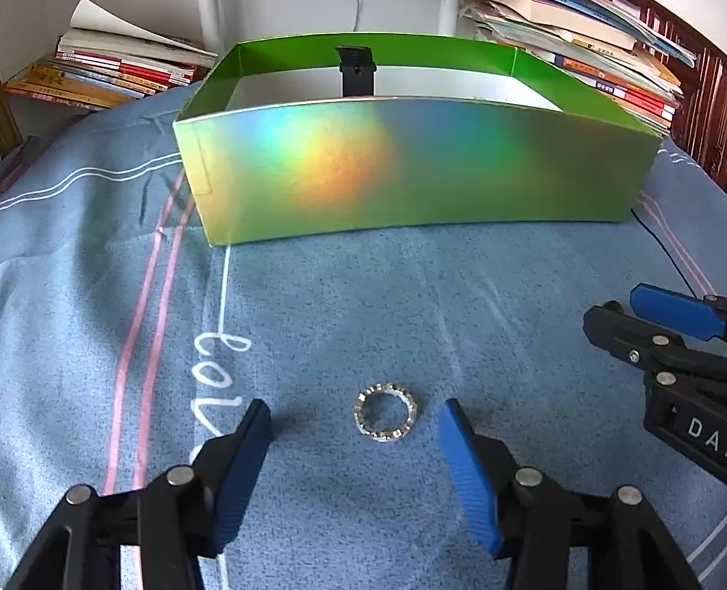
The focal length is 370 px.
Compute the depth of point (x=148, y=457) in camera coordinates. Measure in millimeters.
Its depth is about 109 millimeters.
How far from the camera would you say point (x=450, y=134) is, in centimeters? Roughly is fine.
Depth: 15 centimeters.
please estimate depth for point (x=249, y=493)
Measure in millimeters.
Maybe 83 millimeters.
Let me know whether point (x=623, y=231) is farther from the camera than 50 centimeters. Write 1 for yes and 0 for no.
0
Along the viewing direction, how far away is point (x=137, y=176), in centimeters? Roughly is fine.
The camera is 24 centimeters from point (x=137, y=176).
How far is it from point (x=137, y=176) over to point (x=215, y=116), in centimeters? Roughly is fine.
Roughly 17 centimeters.
